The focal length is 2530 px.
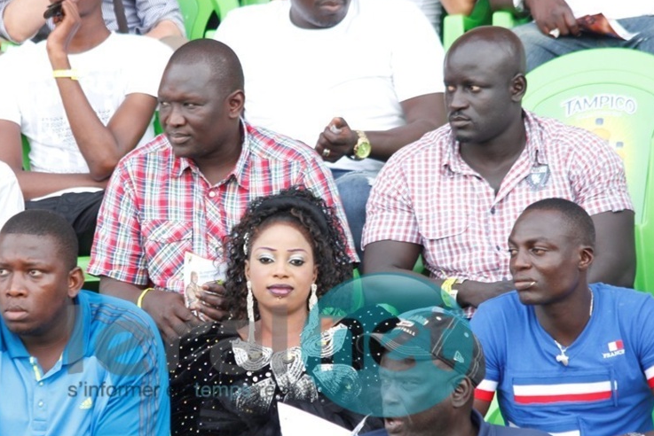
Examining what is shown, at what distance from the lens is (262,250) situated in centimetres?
794

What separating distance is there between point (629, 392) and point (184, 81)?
2.39m

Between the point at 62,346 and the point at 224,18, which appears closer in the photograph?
the point at 62,346

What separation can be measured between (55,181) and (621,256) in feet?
8.15

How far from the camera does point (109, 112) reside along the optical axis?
401 inches

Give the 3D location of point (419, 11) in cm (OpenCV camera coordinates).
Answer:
(39, -87, 1059)

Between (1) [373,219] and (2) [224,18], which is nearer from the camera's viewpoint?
(1) [373,219]

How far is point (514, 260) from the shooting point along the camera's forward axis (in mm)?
7283

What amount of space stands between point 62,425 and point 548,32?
3.84 m

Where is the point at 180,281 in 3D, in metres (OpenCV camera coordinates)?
(-0.50, 0.21, 8.55)

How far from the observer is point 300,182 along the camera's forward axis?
8745 millimetres

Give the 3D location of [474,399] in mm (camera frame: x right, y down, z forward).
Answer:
(397, 489, 6829)

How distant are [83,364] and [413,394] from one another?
4.87 ft

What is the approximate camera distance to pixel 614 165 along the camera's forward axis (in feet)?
28.3

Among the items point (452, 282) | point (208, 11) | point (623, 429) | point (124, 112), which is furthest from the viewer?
point (208, 11)

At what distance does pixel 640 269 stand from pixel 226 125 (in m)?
1.58

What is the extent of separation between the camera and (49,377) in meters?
7.39

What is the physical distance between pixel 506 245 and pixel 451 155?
1.49 ft

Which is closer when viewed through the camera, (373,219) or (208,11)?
(373,219)

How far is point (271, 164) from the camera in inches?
349

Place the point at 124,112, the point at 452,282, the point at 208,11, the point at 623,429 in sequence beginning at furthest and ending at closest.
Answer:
the point at 208,11, the point at 124,112, the point at 452,282, the point at 623,429

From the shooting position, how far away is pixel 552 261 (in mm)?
7203

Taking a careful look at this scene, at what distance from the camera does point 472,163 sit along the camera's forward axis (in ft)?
29.0
